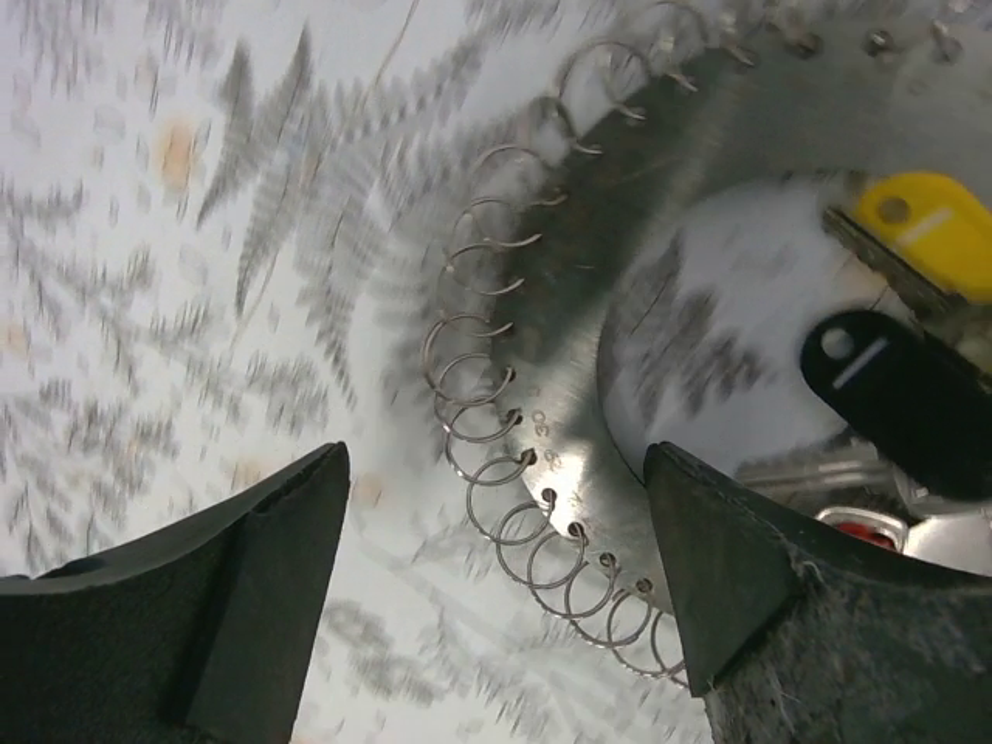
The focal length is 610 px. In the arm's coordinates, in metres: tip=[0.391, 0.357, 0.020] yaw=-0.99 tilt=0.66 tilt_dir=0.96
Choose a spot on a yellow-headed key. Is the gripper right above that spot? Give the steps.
Yellow-headed key: pixel (930, 230)
Spot straight below the gripper: (512, 436)
Offset right in the picture ~ 0.087 m
Offset up in the picture ~ 0.054 m
Picture right, in the arm's axes = (cos(yaw), sin(yaw)) = (cos(-0.99), sin(-0.99)) = (0.549, -0.836)
Picture up, in the arm's axes = (-sin(yaw), cos(yaw)) = (0.836, 0.549)
Move = offset right * picture right + offset up * picture up = 0.087 * (0.549, -0.836) + 0.054 * (0.836, 0.549) = (0.093, -0.043) m
Target = tip + move = (0.391, 0.357) + (0.093, -0.043) = (0.484, 0.314) m
Distance to move = sqrt(0.093**2 + (-0.043)**2) = 0.102 m
Lined up (within 0.02 m)? 0.102 >= 0.02, so no
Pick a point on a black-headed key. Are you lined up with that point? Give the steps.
Black-headed key: pixel (892, 388)
Spot straight below the gripper: (512, 436)
Offset right in the picture ~ 0.085 m
Offset up in the picture ~ 0.021 m
Picture right, in the arm's axes = (cos(yaw), sin(yaw)) = (cos(-0.99), sin(-0.99)) = (0.549, -0.836)
Picture up, in the arm's axes = (-sin(yaw), cos(yaw)) = (0.836, 0.549)
Move = offset right * picture right + offset up * picture up = 0.085 * (0.549, -0.836) + 0.021 * (0.836, 0.549) = (0.064, -0.060) m
Target = tip + move = (0.391, 0.357) + (0.064, -0.060) = (0.455, 0.297) m
Distance to move = sqrt(0.064**2 + (-0.060)**2) = 0.088 m
Lined up (within 0.02 m)? 0.088 >= 0.02, so no
